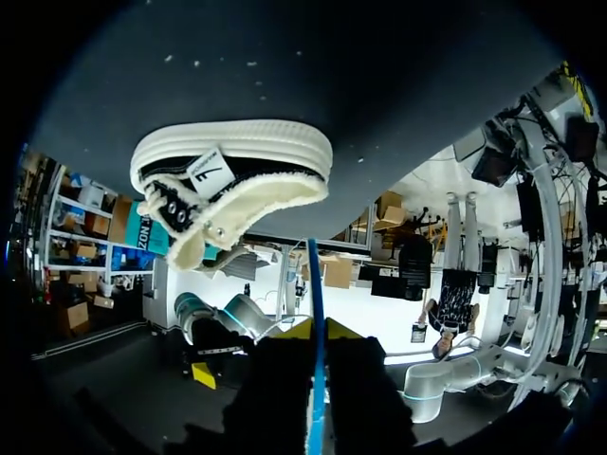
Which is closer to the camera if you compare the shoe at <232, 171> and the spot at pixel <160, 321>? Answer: The shoe at <232, 171>.
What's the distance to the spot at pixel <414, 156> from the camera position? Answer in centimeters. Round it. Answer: 16 centimeters.
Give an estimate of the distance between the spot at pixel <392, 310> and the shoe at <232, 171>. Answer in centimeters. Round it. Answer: 374 centimeters.
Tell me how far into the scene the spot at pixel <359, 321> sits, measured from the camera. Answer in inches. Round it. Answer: 132 inches.
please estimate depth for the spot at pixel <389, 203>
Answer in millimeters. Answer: 1847 millimeters.
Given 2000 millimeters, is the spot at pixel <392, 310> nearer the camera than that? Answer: No.
